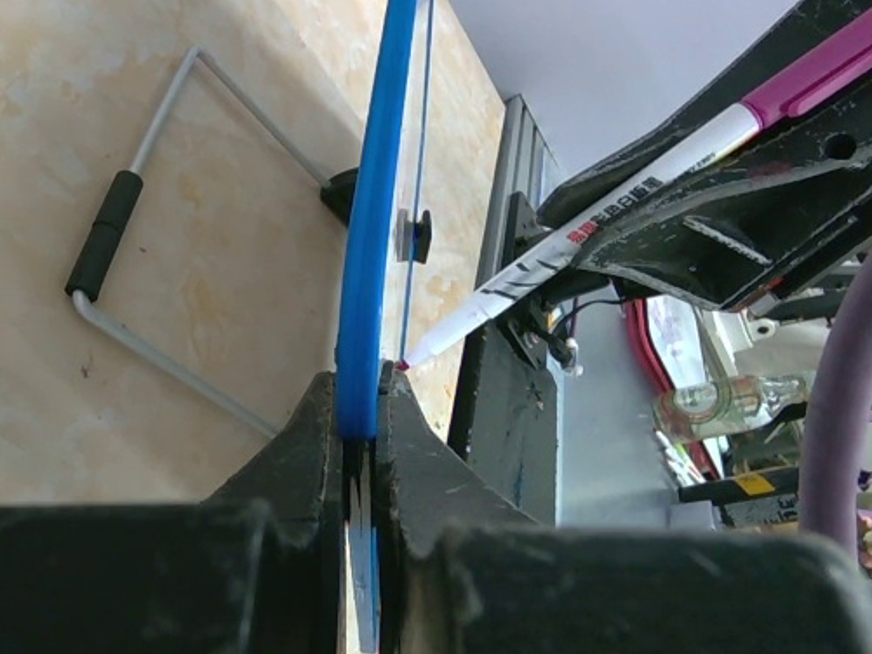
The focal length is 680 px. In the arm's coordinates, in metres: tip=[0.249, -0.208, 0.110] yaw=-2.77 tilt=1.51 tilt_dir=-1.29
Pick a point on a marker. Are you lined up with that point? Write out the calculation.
Marker: pixel (864, 42)
Where the gripper would land, going straight down: (95, 482)
Offset right in the image ~ 0.069 m
Offset up in the image ~ 0.094 m
Image right, in the arm's axes = (cos(yaw), sin(yaw)) = (cos(-2.77), sin(-2.77)) = (-0.932, -0.363)
Image up, in the arm's axes = (-sin(yaw), cos(yaw)) = (0.363, -0.932)
Move = offset right * image right + offset up * image up = 0.069 * (-0.932, -0.363) + 0.094 * (0.363, -0.932) = (-0.030, -0.113) m
New position = tip + move = (0.249, -0.208) + (-0.030, -0.113) = (0.219, -0.321) m
Length of the move = sqrt((-0.030)**2 + (-0.113)**2) = 0.117 m
Lined up (within 0.02 m)? 0.117 >= 0.02, so no
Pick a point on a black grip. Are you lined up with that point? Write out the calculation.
Black grip: pixel (98, 251)
Where the gripper would land, going straight down: (95, 482)
Offset right in the image ~ -0.021 m
Offset up in the image ~ 0.072 m
Image right, in the arm's axes = (cos(yaw), sin(yaw)) = (cos(-2.77), sin(-2.77)) = (-0.932, -0.363)
Image up, in the arm's axes = (-sin(yaw), cos(yaw)) = (0.363, -0.932)
Move = offset right * image right + offset up * image up = -0.021 * (-0.932, -0.363) + 0.072 * (0.363, -0.932) = (0.046, -0.059) m
New position = tip + move = (0.249, -0.208) + (0.046, -0.059) = (0.295, -0.267) m
Length of the move = sqrt(0.046**2 + (-0.059)**2) = 0.075 m
Lined up (within 0.02 m)? 0.075 >= 0.02, so no
